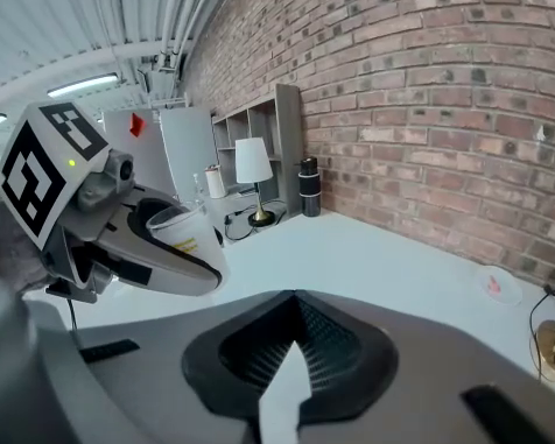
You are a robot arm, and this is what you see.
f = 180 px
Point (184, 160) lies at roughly 1581 mm from the camera.
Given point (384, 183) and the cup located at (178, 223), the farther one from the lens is point (384, 183).
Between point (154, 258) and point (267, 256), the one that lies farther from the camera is point (267, 256).
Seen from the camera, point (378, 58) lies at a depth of 363 mm.
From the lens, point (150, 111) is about 1211 mm away.
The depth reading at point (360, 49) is 387 mm.
